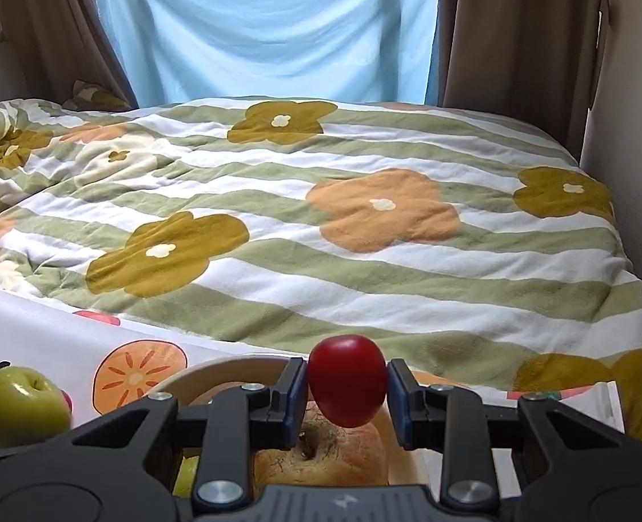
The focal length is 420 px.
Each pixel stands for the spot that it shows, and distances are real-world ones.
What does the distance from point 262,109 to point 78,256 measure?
2.191 feet

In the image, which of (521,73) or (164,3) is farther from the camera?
(164,3)

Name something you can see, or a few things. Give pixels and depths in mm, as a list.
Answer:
- small red tomato (347, 378): 131 mm
- brownish apple (331, 458): 191 mm
- striped flower quilt (338, 235): 725 mm
- held green apple (23, 406): 139 mm
- bowl (223, 370): 276 mm

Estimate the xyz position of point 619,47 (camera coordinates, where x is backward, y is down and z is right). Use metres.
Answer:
(-0.831, -0.583, 0.795)

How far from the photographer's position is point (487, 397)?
0.27 m

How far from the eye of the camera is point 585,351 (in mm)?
496

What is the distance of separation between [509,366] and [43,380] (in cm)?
50.6

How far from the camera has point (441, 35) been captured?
3.849ft

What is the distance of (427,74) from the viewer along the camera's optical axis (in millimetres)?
1359

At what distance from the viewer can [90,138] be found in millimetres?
1080

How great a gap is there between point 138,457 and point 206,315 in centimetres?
54.6

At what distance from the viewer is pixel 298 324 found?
1.935 feet

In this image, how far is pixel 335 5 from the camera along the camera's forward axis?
4.119 ft

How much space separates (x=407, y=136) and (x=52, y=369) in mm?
895

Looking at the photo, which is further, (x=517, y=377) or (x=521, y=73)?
(x=521, y=73)

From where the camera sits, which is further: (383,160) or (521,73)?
(521,73)

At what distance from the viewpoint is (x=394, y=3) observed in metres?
1.22

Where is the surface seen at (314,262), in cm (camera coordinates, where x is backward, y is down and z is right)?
(-67.7, 0.2, -1.0)
